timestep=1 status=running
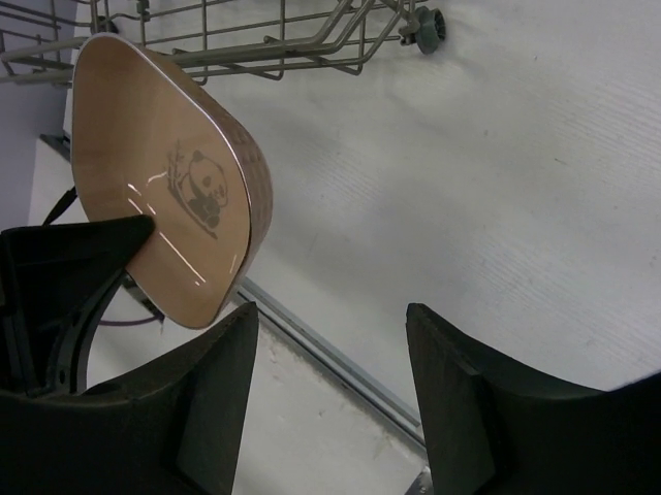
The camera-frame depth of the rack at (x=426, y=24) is 31.6 centimetres.
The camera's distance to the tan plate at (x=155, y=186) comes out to 26.5 centimetres.
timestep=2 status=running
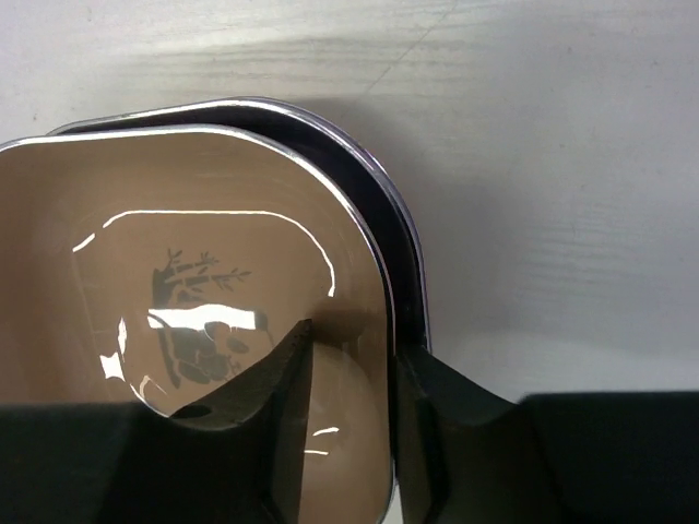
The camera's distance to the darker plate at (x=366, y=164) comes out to 14.1 centimetres.
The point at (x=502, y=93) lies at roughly 12.8 centimetres from the camera.
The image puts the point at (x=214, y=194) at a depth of 16.0 centimetres.
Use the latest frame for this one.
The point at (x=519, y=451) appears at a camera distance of 3.7 centimetres.
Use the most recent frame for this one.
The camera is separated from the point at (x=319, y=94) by 14.4 centimetres.
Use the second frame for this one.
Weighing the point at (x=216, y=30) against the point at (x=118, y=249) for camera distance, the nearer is the point at (x=216, y=30).
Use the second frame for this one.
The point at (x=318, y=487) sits 16.1 centimetres from the camera.
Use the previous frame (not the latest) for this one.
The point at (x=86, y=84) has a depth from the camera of 21.9 centimetres.
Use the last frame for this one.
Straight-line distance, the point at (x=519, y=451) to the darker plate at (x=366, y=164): 11.6 centimetres.
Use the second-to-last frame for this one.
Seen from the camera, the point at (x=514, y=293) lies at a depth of 34.6 centimetres.
